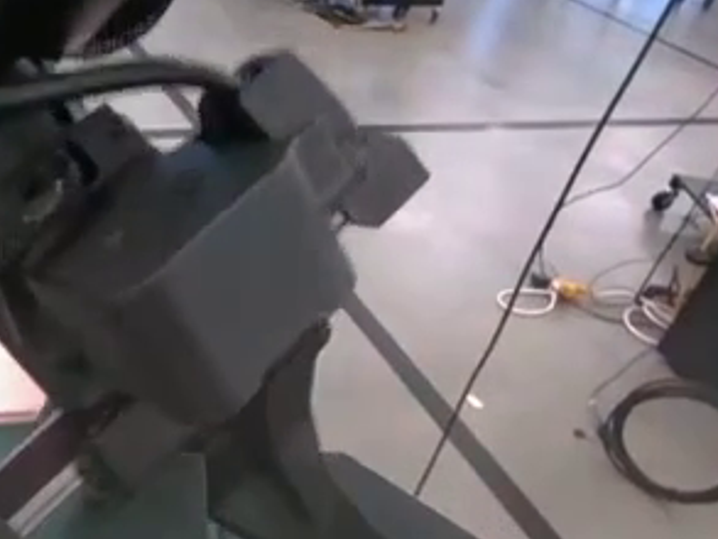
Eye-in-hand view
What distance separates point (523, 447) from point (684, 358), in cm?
59.6 centimetres
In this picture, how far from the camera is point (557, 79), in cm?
419.2 centimetres
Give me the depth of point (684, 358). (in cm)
226.4 centimetres
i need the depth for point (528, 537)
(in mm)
1700 millimetres
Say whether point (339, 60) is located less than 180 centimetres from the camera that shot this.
no
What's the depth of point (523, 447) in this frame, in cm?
192.7 centimetres
